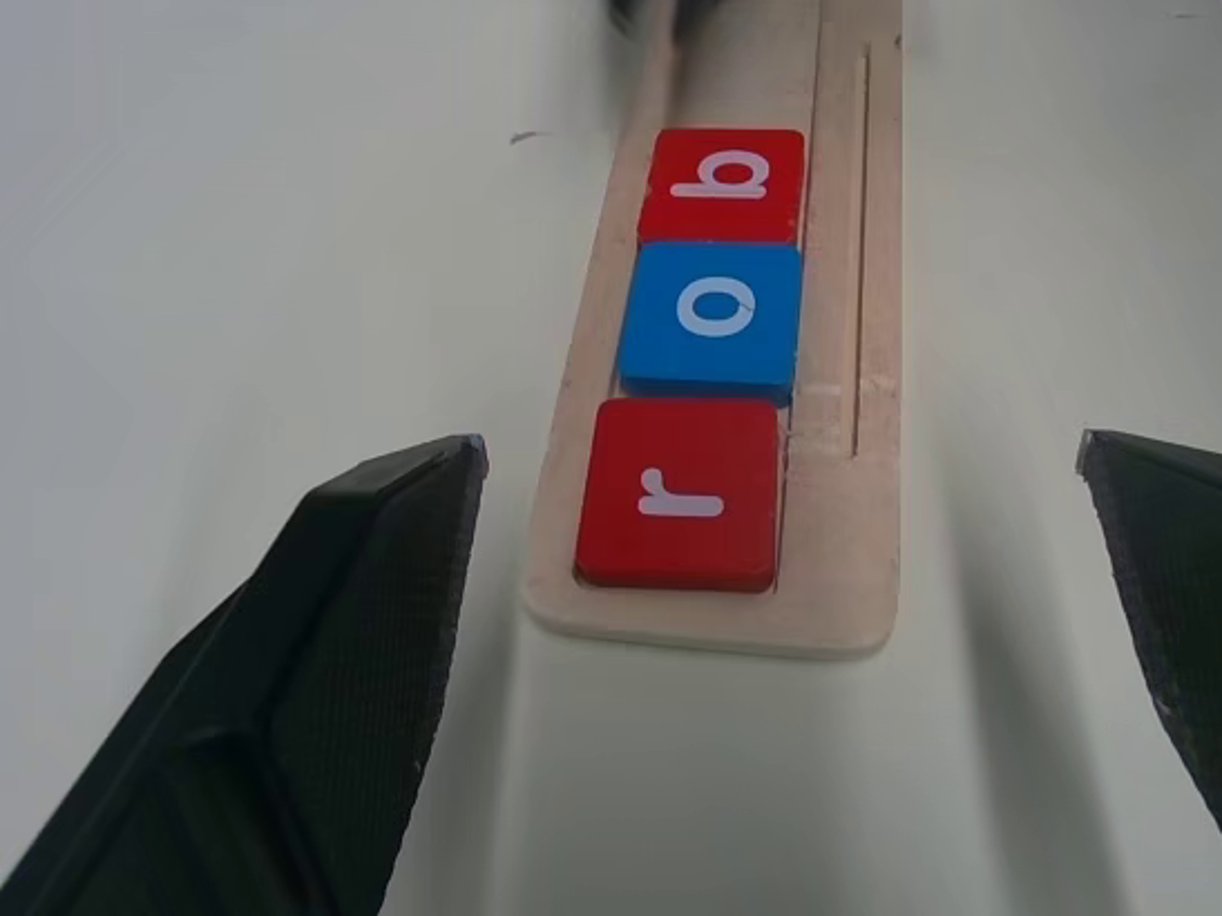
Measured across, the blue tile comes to 0.028 m.
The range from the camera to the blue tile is 0.144 m.
